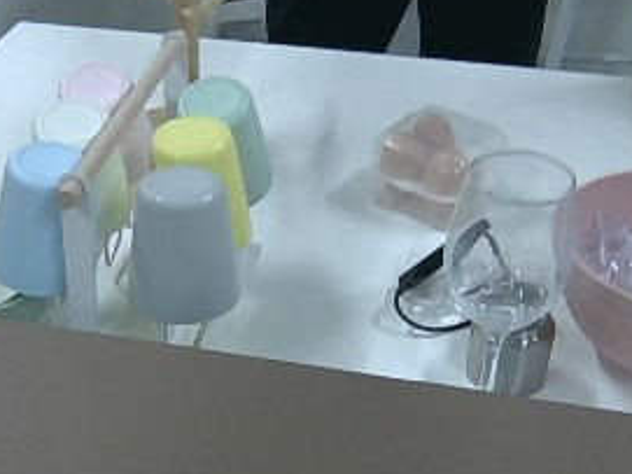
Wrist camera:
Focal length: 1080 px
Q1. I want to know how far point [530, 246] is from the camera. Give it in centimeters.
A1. 62.7

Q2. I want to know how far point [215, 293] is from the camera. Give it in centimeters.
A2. 69.6

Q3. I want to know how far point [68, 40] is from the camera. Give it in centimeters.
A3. 126.4

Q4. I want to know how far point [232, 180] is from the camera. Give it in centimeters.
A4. 74.0

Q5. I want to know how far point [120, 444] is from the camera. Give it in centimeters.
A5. 56.5

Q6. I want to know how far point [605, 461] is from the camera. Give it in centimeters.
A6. 57.0

